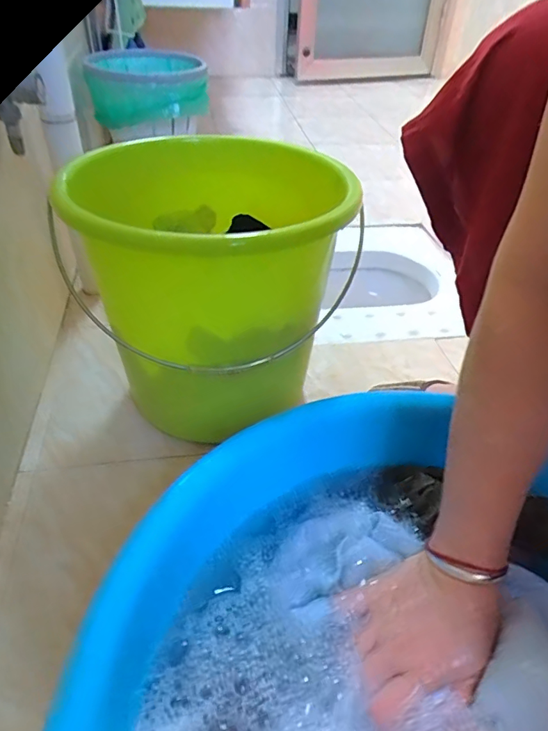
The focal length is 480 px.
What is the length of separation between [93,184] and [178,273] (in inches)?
9.72

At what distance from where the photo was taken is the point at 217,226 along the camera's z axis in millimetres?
687

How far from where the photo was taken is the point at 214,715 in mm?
301

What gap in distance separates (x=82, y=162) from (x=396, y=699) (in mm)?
573

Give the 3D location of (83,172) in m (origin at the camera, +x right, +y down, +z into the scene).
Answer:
(-0.216, -0.219, 0.542)

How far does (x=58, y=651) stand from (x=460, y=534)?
1.202ft

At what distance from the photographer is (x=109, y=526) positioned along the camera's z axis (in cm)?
52.7

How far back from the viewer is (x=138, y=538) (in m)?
0.329

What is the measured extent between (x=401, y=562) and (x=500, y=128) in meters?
0.334

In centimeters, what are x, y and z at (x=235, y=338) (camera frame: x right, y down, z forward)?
(-3.9, -2.7, 48.6)

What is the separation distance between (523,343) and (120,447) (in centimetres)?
47.7

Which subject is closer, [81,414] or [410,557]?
[410,557]

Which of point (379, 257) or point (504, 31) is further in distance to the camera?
point (379, 257)

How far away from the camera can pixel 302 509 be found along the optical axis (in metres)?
0.430

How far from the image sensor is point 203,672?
323 millimetres

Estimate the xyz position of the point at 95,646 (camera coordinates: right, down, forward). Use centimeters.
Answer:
(-11.5, 18.1, 30.9)

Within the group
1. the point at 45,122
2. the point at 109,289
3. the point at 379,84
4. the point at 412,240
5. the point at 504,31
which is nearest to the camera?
the point at 504,31

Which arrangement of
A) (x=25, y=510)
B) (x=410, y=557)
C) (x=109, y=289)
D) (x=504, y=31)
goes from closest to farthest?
(x=504, y=31) → (x=410, y=557) → (x=109, y=289) → (x=25, y=510)

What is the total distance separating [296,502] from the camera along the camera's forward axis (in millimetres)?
433

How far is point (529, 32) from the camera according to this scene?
310 mm

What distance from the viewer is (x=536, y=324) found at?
0.280m

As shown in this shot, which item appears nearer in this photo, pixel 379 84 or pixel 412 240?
pixel 412 240

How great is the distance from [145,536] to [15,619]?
0.735ft
